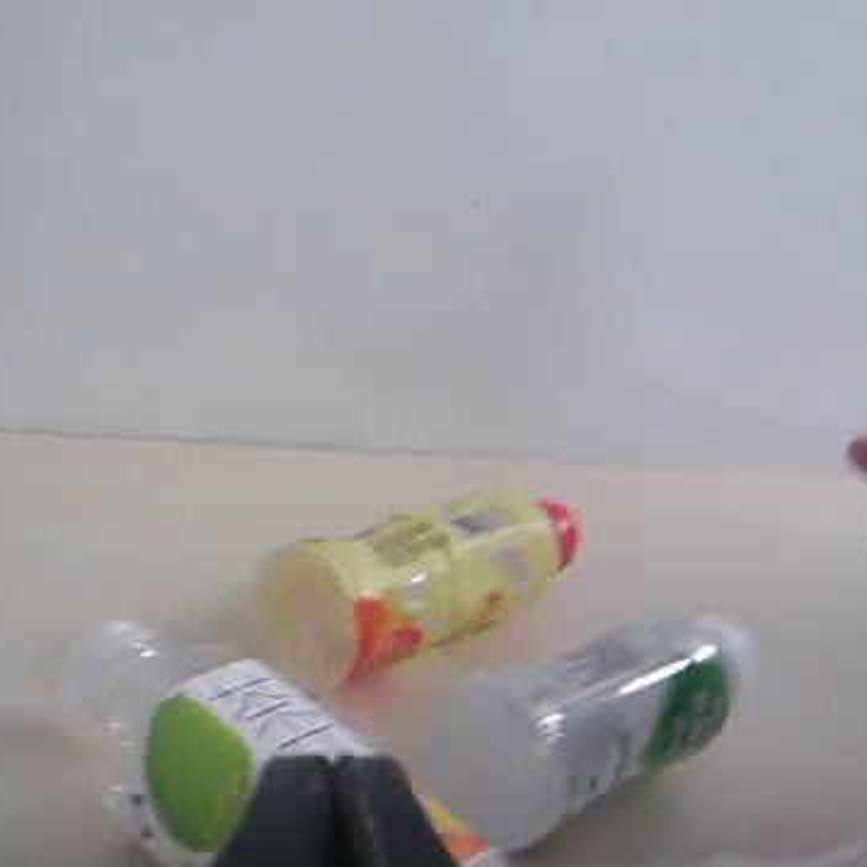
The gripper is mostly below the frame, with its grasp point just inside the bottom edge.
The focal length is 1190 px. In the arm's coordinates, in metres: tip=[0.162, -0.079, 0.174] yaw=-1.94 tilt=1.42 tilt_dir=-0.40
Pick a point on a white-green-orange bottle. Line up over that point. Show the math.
White-green-orange bottle: at (194, 759)
Going straight down, the gripper lands: below the picture
Error right in the picture ≈ -0.014 m
Error up in the picture ≈ 0.199 m
Picture right, in the arm's axes = (cos(yaw), sin(yaw)) = (cos(-1.94), sin(-1.94)) = (-0.361, -0.933)
Picture up, in the arm's axes = (-sin(yaw), cos(yaw)) = (0.933, -0.361)
Move = error right × picture right + error up × picture up = -0.014 × (-0.361, -0.933) + 0.199 × (0.933, -0.361) = (0.191, -0.059) m
New position = tip + move = (0.162, -0.079) + (0.191, -0.059) = (0.353, -0.138) m
Length of the move = √(0.191² + (-0.059)²) = 0.200 m
Lined up already (within 0.02 m)? 0.200 ≥ 0.02, so no
